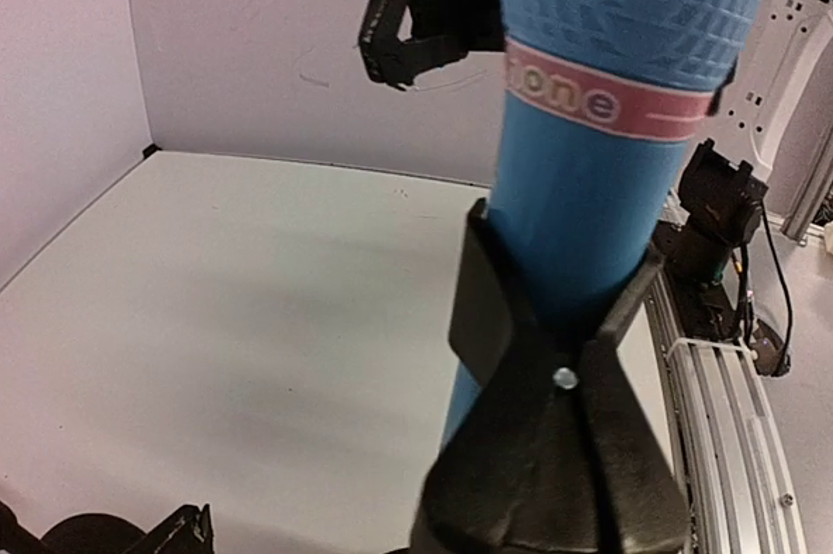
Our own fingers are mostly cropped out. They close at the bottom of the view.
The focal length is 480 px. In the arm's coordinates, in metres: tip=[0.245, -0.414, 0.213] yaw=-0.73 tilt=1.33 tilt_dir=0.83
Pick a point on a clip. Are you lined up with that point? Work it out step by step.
Clip: at (549, 437)
Where the gripper would land, going straight down: below the picture
Offset right in the picture ≈ 0.021 m
Offset up in the picture ≈ -0.003 m
Picture right, in the arm's axes = (cos(yaw), sin(yaw)) = (cos(-0.73), sin(-0.73)) = (0.745, -0.667)
Picture up, in the arm's axes = (-sin(yaw), cos(yaw)) = (0.667, 0.745)
Move = offset right × picture right + offset up × picture up = 0.021 × (0.745, -0.667) + (-0.003) × (0.667, 0.745) = (0.014, -0.016) m
Goal = tip + move = (0.245, -0.414) + (0.014, -0.016) = (0.259, -0.430) m
Distance to move = √(0.014² + (-0.016)²) = 0.021 m
Lined up (within 0.02 m)? 0.021 ≥ 0.02, so no
